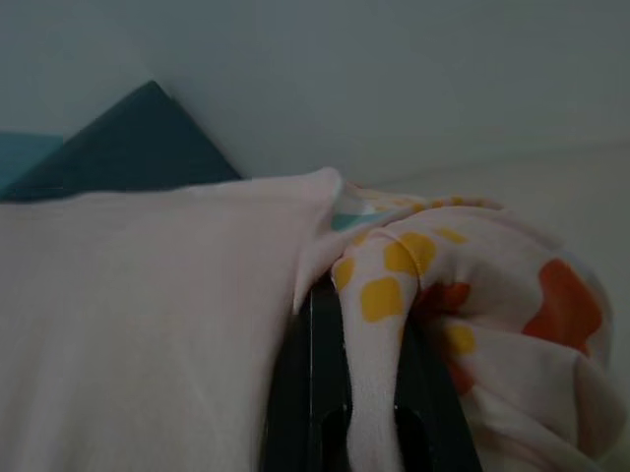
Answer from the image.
Input: the spot at pixel <601, 313> vs the spot at pixel <119, 436>, which is further away
Output: the spot at pixel <601, 313>
Input: From the camera, how far is the spot at pixel <356, 372>? Answer in m. No need to be exact.
Output: 0.07 m
Input: What's the distance from my viewpoint to the spot at pixel <381, 351>? Answer in m. No need to be exact.
Output: 0.07 m
